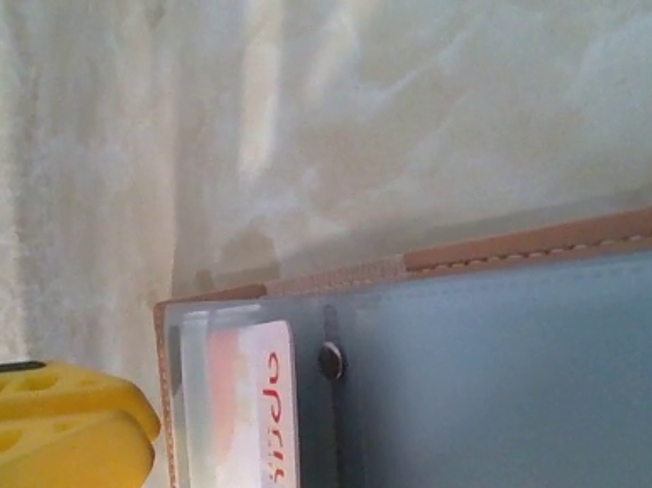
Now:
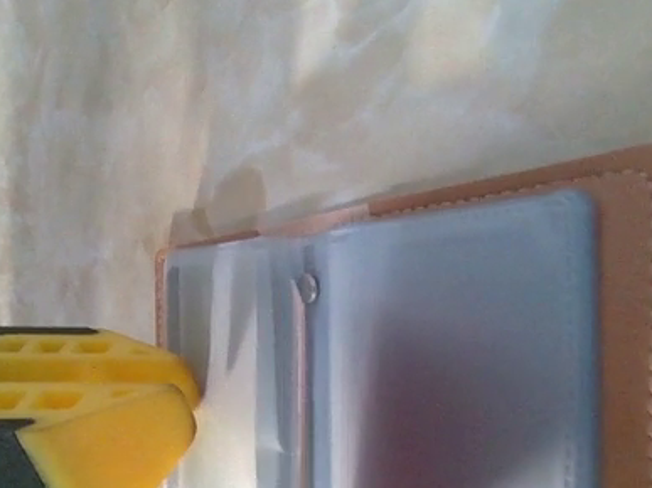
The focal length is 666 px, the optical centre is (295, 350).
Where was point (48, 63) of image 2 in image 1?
[41, 83]
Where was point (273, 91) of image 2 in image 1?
[283, 138]
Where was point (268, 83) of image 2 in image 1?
[276, 127]
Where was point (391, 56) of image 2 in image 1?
[436, 105]
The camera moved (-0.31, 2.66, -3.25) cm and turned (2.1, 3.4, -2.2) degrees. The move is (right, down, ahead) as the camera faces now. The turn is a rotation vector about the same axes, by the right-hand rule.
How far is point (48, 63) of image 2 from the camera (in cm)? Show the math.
In image 1: (41, 83)
Lens distortion: small
With the camera's turn undone = (41, 83) rotated by (-2.1, -3.4, 2.2) degrees = (9, 95)
Disparity in x = 9 − 48 = -39 px
Pixels from centre = 9 − 295 = -286 px
Depth = (focal length × move right − pixels from centre × move ahead) / disparity = (666 × (-0.31) − (-286) × (-3.25)) / (-39) = (-206.46 − 929.5) / (-39) = -1135.96 / (-39) = 29.1 cm
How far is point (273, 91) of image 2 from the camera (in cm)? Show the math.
In image 1: (283, 138)
Lens distortion: small
With the camera's turn undone = (283, 138) rotated by (-2.1, -3.4, 2.2) degrees = (251, 163)
Disparity in y = 163 − 91 = 72 px
Pixels from centre = 163 − 350 = -187 px
Depth = (focal length × move down − pixels from centre × move ahead) / disparity = (666 × 2.66 − (-187) × (-3.25)) / 72 = (1771.56 − 607.75) / 72 = 1163.81 / 72 = 16.2 cm
